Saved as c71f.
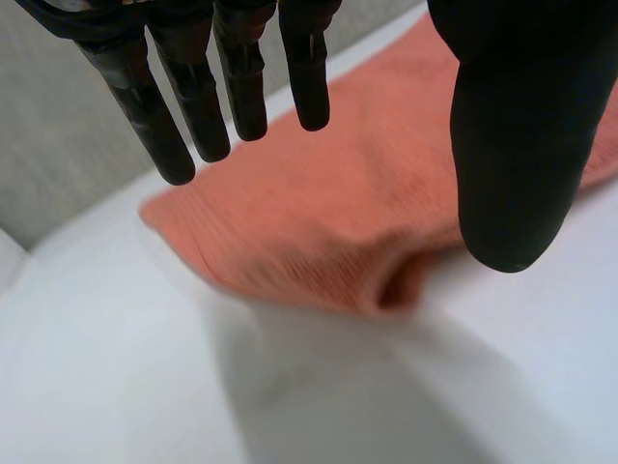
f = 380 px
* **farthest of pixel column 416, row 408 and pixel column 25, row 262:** pixel column 25, row 262
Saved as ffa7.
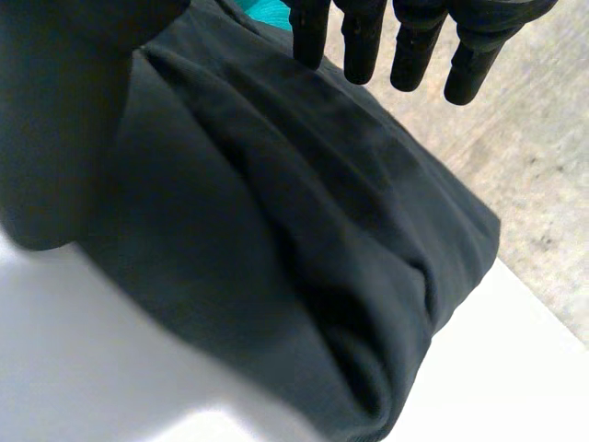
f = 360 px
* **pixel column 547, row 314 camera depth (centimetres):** 53.4
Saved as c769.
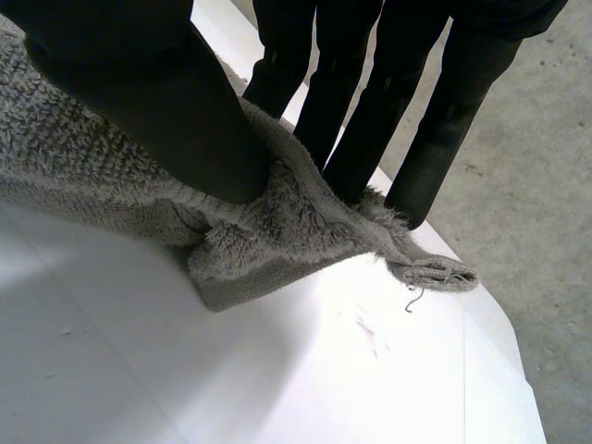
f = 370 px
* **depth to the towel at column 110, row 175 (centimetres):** 13.4
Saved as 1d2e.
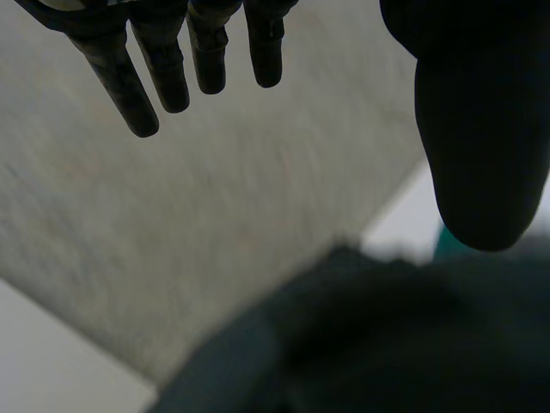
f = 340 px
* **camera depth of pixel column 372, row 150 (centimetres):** 58.4
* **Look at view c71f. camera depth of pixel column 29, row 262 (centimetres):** 53.1
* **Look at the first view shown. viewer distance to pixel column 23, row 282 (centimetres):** 46.6
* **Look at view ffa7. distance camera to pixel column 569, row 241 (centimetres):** 57.0
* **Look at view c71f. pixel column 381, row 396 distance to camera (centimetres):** 19.3
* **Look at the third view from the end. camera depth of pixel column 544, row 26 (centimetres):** 59.1
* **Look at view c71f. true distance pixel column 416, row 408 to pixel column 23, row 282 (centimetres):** 49.7
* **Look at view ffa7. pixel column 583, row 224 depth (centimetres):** 56.0
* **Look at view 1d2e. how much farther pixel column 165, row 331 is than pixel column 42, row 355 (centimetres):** 9.1
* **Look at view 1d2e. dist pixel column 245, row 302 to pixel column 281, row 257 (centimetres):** 9.4
